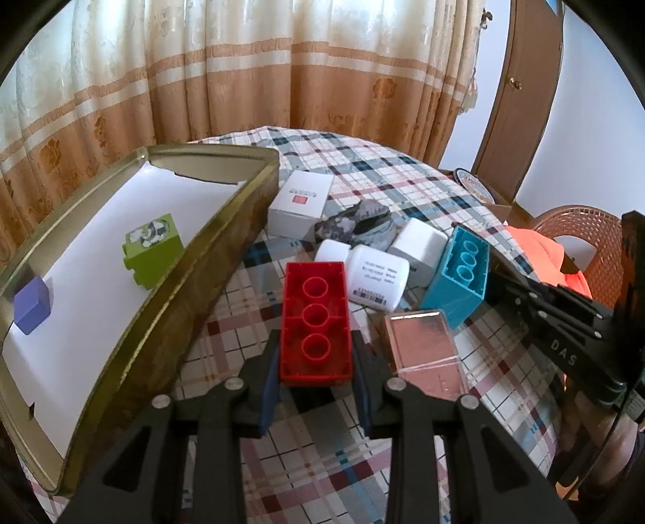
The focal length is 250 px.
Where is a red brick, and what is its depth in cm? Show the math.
Location: (315, 318)
Edges: (281, 324), (349, 324)
Size in the image = 349 - 281 = 68 px
True size: about 3.2 cm
Depth = focal length * true size / size in the image = 250 * 3.2 / 68 = 11.8 cm
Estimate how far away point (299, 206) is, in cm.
18.4
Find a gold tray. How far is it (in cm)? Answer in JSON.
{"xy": [226, 225], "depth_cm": 13.7}
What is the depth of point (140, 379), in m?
0.08
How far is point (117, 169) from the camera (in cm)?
19.5
